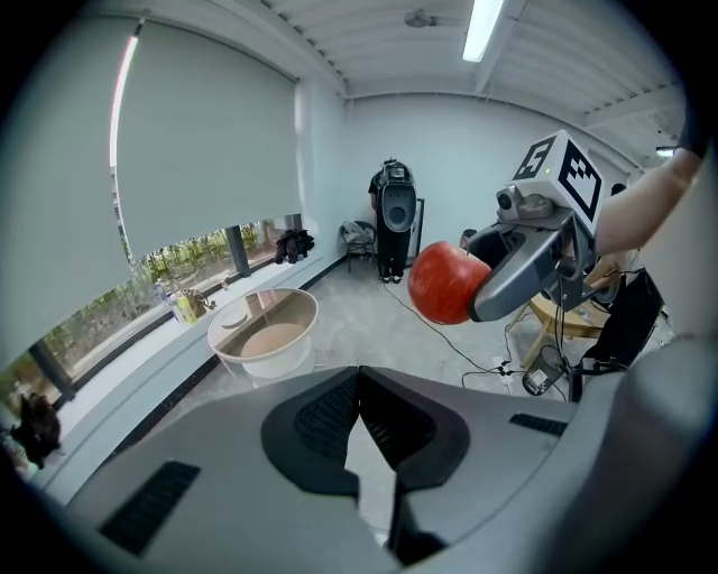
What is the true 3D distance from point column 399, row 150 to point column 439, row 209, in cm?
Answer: 119 cm.
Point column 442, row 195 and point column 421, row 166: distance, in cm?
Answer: 60 cm.
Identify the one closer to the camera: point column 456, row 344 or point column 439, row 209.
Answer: Point column 456, row 344.
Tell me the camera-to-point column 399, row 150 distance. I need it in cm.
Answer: 235 cm.
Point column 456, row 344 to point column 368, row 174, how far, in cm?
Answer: 291 cm.
